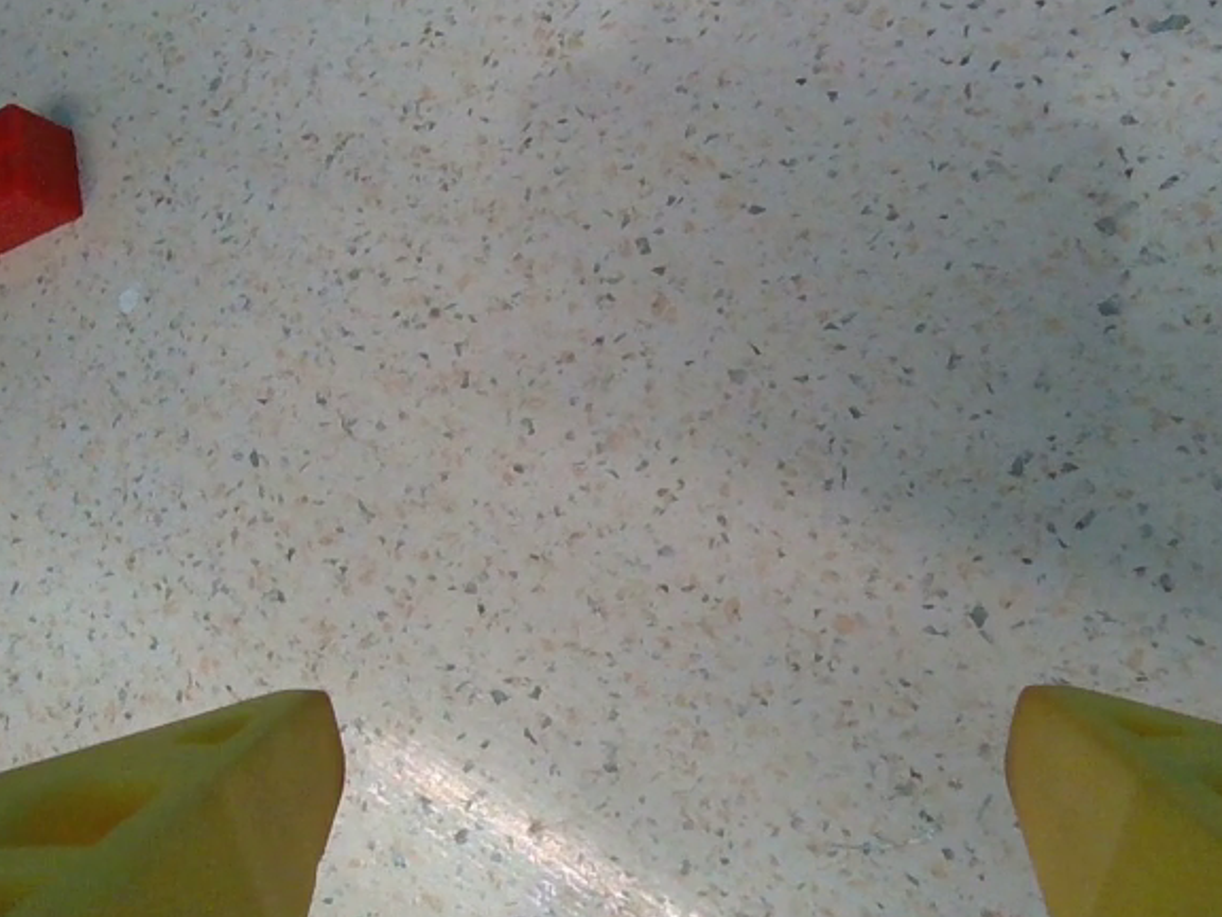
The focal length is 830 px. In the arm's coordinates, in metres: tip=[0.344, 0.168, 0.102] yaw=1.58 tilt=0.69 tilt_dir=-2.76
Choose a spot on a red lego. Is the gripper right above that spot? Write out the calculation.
Red lego: pixel (20, 179)
Where the gripper would land: (791, 651)
Gap right in the picture ~ -0.224 m
Gap up in the picture ~ 0.135 m
Picture right, in the arm's axes = (cos(yaw), sin(yaw)) = (cos(1.58), sin(1.58)) = (-0.009, 1.000)
Picture up, in the arm's axes = (-sin(yaw), cos(yaw)) = (-1.000, -0.009)
Move = gap right * picture right + gap up * picture up = -0.224 * (-0.009, 1.000) + 0.135 * (-1.000, -0.009) = (-0.133, -0.225) m
New position = tip + move = (0.344, 0.168) + (-0.133, -0.225) = (0.211, -0.057) m
Length of the move = sqrt((-0.133)**2 + (-0.225)**2) = 0.261 m
Lined up (within 0.02 m)? 0.261 >= 0.02, so no
